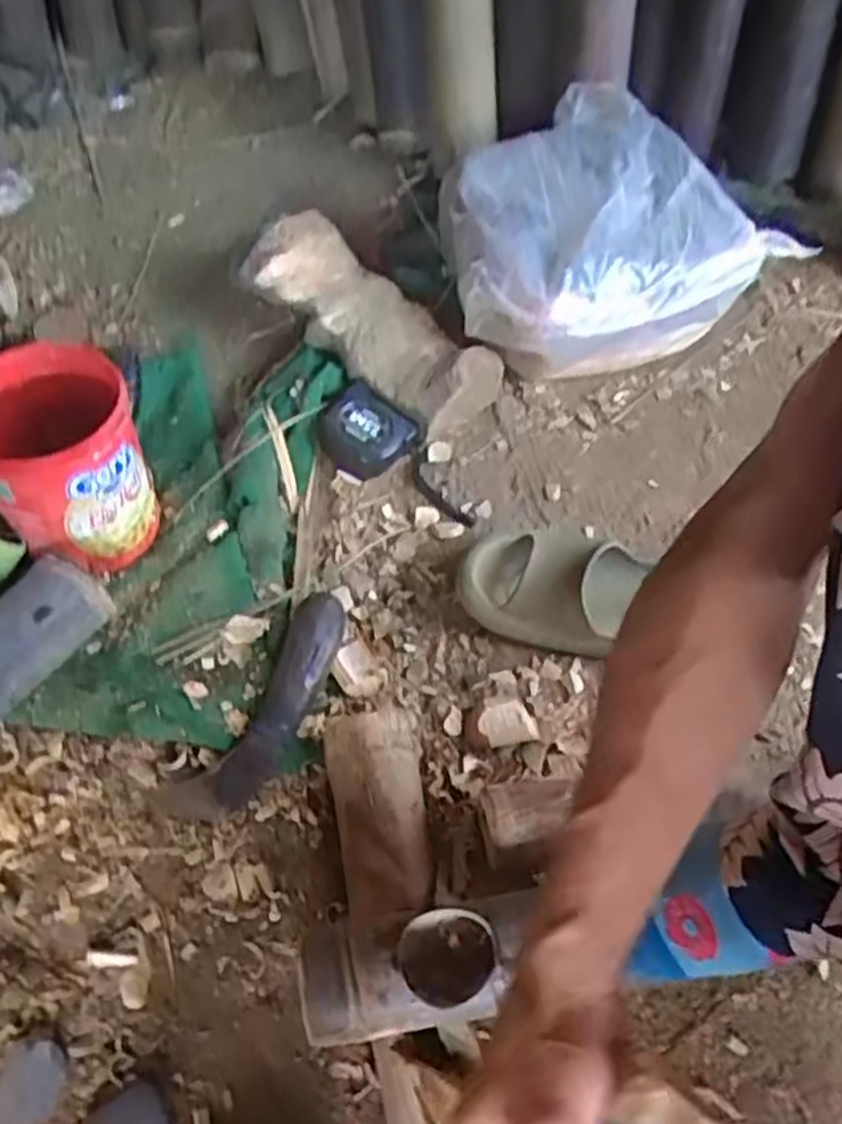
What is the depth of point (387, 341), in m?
0.876
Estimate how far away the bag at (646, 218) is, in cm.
96.6
